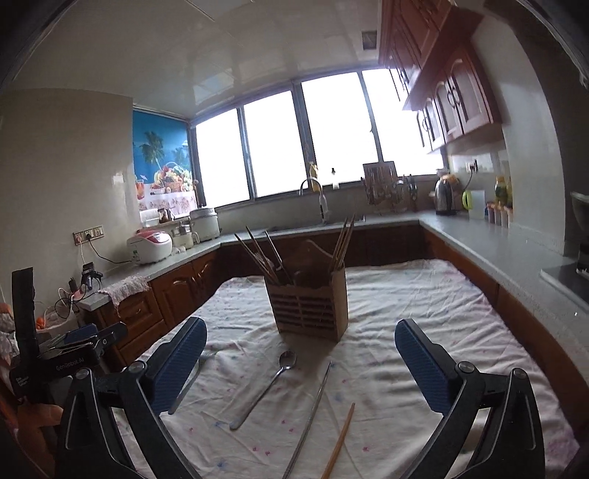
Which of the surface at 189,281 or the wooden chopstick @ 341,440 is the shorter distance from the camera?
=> The wooden chopstick @ 341,440.
